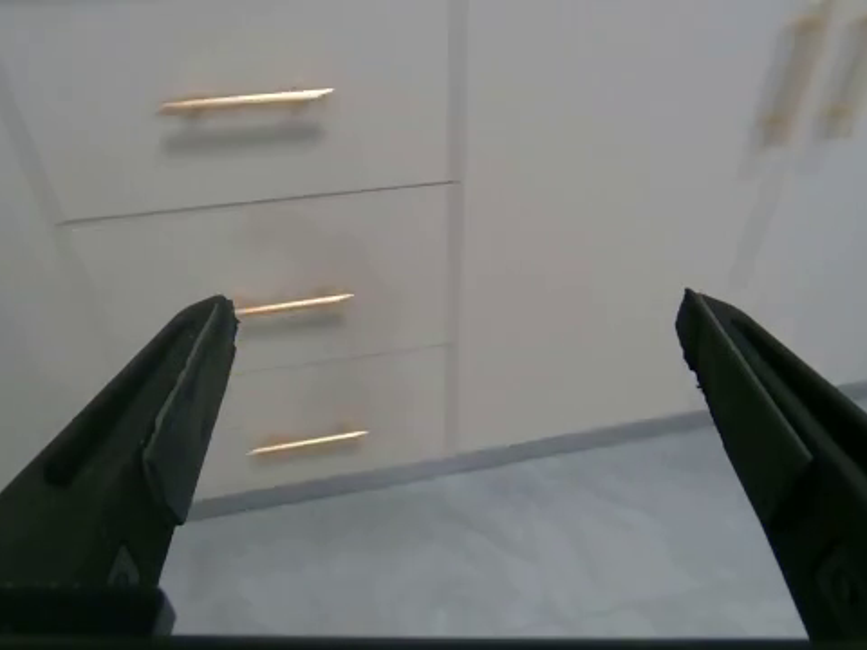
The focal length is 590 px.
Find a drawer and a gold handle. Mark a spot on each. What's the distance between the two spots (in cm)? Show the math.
Drawer: pixel (100, 60), depth ≈ 53.0 cm
Gold handle: pixel (185, 107), depth ≈ 56.3 cm
Offset in the image plane ≈ 7.1 cm
Depth offset = 56.3 - 53.0 = 3.3 cm
Straight-line distance = √(offset in the image plane² + depth offset²) = √(7.1² + 3.3²) = 7.8 cm
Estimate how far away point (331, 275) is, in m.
0.725
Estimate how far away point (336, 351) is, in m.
0.802
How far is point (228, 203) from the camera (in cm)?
64.2
